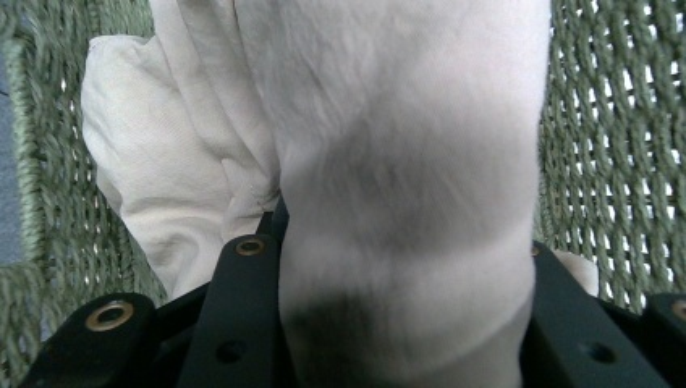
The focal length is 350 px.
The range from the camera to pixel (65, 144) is 0.152 meters.
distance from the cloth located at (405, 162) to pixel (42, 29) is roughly 0.176 meters
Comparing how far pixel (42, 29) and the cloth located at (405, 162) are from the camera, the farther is pixel (42, 29).
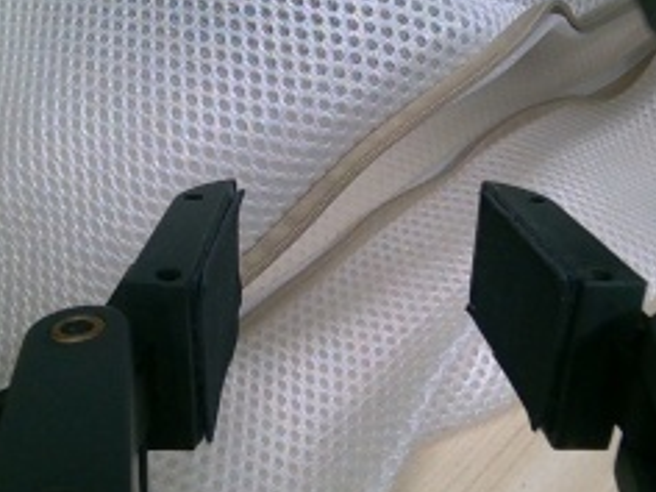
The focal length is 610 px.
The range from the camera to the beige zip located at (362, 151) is 0.160 meters.
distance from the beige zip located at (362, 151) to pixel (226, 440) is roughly 0.084 meters
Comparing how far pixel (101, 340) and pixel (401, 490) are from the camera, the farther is pixel (401, 490).
